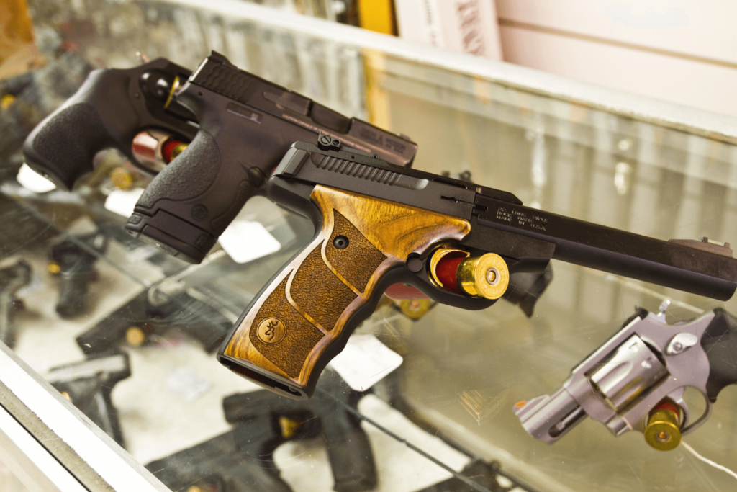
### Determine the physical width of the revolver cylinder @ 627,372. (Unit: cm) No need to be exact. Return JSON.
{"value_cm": 4}

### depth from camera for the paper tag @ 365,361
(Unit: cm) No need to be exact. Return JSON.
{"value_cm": 41}

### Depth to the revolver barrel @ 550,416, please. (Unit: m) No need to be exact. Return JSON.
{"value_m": 0.38}

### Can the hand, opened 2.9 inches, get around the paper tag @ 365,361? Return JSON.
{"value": true}

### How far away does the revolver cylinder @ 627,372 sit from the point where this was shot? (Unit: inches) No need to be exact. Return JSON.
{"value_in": 15}

